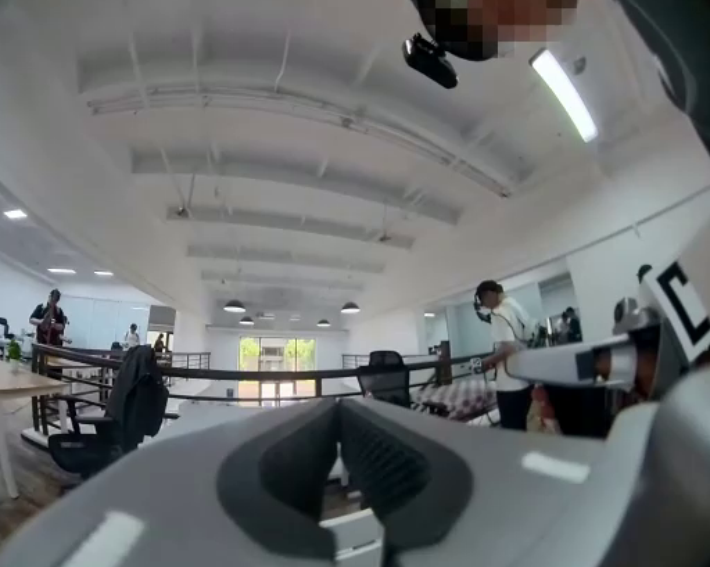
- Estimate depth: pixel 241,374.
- I'd estimate 1.47m.
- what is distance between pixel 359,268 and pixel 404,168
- ~3.11m
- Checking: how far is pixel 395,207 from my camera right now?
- It's about 3.41m away.
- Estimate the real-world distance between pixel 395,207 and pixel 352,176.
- 0.90m or so.
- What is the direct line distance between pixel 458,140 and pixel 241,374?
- About 3.37m.
